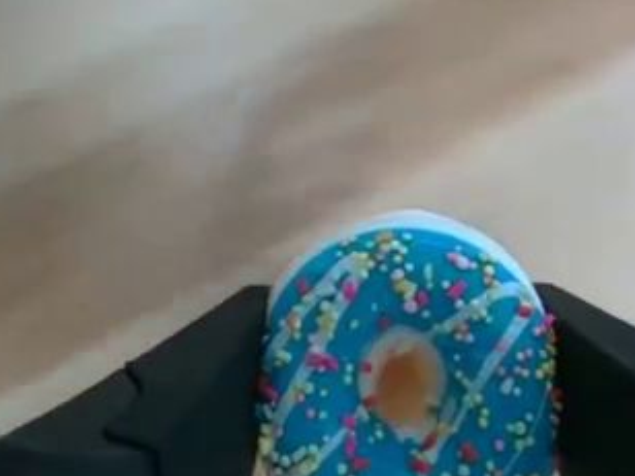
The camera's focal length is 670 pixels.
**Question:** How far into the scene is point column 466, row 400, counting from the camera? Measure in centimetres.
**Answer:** 8.8 centimetres

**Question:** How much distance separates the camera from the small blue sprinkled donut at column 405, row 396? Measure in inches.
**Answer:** 3.5 inches

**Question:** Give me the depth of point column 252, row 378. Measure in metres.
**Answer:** 0.090 metres

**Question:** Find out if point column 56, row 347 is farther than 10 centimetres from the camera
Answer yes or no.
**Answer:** yes

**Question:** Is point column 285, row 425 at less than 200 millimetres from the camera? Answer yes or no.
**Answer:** yes

